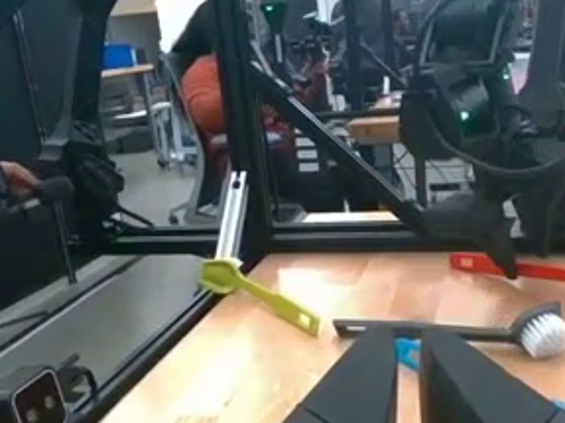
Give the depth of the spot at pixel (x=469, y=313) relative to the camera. 60.0 cm
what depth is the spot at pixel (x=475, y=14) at 55.2 cm
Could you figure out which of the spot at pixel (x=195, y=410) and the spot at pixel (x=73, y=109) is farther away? the spot at pixel (x=73, y=109)
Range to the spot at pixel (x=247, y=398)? 49.8 cm
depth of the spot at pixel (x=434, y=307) 62.8 cm
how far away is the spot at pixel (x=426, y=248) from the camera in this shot 82.5 cm
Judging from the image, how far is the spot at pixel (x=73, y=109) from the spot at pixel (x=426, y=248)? 53.2 cm
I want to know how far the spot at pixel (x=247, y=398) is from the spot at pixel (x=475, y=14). 37.6 cm
